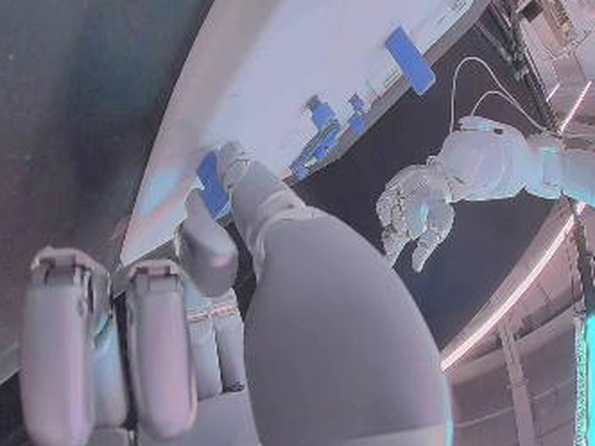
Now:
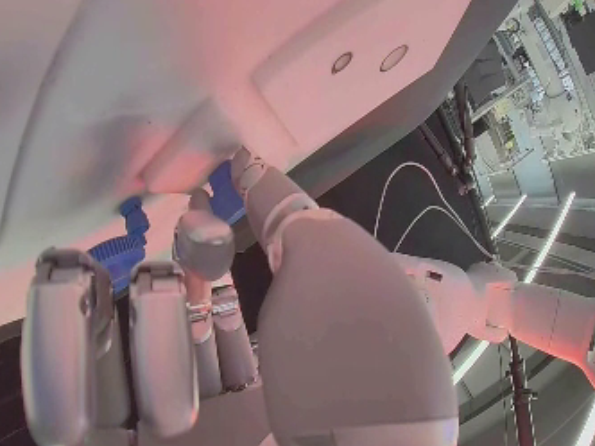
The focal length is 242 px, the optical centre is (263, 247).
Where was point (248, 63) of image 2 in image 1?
[413, 29]
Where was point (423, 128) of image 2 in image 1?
[477, 26]
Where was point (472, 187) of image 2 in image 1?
[526, 72]
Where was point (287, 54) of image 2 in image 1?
[425, 23]
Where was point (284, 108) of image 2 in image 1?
[418, 43]
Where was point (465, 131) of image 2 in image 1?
[512, 24]
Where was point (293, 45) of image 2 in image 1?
[426, 19]
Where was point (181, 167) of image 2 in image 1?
[381, 74]
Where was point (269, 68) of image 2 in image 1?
[418, 29]
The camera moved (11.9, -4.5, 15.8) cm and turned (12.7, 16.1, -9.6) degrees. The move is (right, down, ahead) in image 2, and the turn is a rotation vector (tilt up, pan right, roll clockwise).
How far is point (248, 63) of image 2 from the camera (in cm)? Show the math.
Match in image 1: (413, 29)
Lens distortion: too large to triangulate
Depth ≈ 8.6 cm
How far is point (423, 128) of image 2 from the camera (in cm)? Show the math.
Match in image 1: (477, 26)
Lens distortion: too large to triangulate
Depth ≈ 54.3 cm
